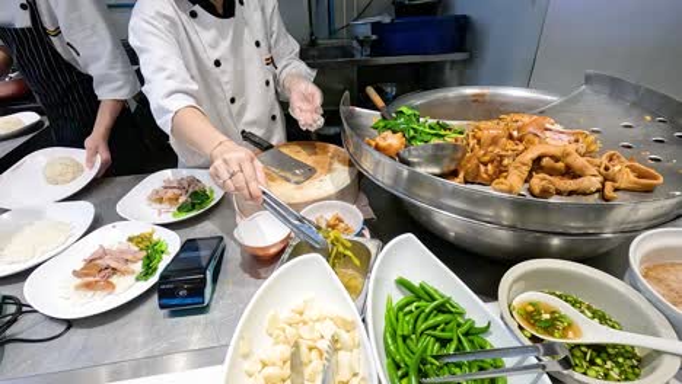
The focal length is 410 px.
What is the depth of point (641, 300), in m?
0.50
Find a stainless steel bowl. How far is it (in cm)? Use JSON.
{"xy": [512, 237], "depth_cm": 56.2}
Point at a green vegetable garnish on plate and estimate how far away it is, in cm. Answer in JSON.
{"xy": [418, 127], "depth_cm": 75.9}
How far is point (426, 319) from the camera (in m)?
0.53
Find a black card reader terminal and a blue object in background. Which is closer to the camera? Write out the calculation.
Black card reader terminal: pixel (191, 274), depth ~ 62.0 cm
Blue object in background: pixel (420, 35), depth ~ 184.6 cm
Depths: 62.0 < 184.6
Closer to the camera: black card reader terminal
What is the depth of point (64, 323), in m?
0.62
